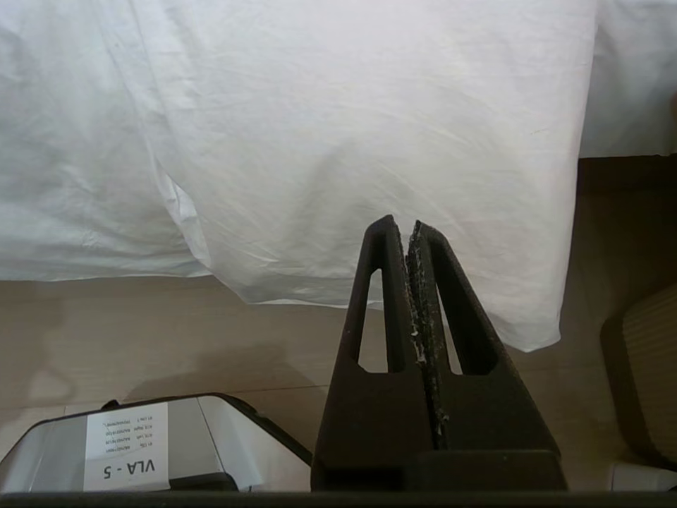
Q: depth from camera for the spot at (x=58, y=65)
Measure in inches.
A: Approx. 16.3 in.
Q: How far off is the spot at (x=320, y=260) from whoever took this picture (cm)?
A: Approx. 46.5 cm.
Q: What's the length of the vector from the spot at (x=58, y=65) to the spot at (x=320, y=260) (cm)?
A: Approx. 28.8 cm.
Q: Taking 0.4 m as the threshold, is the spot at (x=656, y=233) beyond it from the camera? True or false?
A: True.
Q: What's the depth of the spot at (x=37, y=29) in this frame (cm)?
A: Approx. 39.8 cm.
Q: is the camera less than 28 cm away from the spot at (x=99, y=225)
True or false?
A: False.
